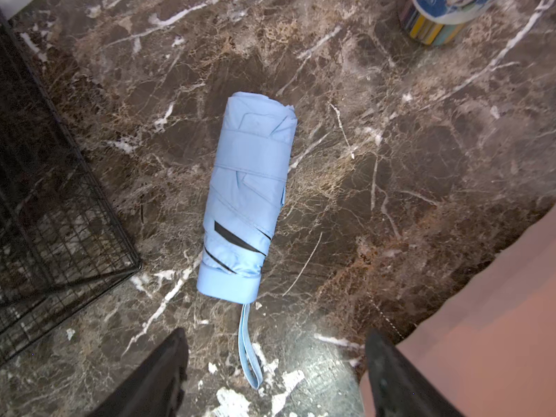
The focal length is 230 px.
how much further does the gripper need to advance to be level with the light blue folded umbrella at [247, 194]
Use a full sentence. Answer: Ignoring sideways offset, the light blue folded umbrella is ahead of the fingertips along the gripper's axis by 10.4cm.
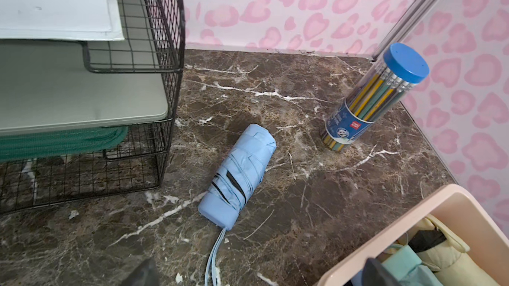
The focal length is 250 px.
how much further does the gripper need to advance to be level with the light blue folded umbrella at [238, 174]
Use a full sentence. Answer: Ignoring sideways offset, the light blue folded umbrella at [238, 174] is ahead of the fingertips along the gripper's axis by 23.5cm.
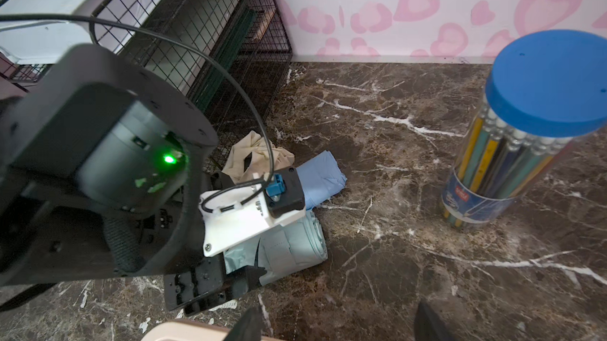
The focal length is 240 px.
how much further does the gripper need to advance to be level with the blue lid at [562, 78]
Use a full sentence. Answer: Ignoring sideways offset, the blue lid at [562, 78] is ahead of the fingertips along the gripper's axis by 8.7cm.
